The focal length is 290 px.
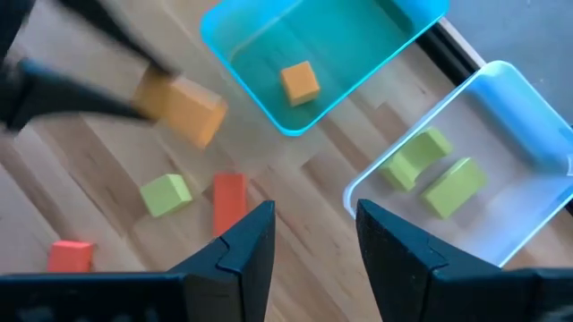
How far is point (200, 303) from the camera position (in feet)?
0.132

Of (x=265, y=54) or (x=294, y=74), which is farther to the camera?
(x=265, y=54)

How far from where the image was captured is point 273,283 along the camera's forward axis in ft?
0.936

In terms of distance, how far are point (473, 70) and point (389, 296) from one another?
0.993 ft

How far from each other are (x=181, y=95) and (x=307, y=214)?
6.50 inches

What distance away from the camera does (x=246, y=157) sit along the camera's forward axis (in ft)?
0.971

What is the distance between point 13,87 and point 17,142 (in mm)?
215

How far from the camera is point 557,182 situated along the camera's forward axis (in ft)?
0.980

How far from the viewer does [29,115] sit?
0.460 feet

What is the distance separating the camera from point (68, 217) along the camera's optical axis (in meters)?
0.283

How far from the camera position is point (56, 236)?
0.281 m

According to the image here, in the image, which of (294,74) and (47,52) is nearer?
(294,74)

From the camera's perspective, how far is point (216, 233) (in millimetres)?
275

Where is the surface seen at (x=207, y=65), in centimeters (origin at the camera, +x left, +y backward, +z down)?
(8.9, -30.3, -10.1)

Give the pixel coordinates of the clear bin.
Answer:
(466, 179)

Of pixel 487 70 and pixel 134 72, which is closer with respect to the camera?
pixel 487 70

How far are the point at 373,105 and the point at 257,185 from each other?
0.483ft

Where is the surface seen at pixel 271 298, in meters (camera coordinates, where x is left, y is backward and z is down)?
(0.021, -0.284, 0.133)
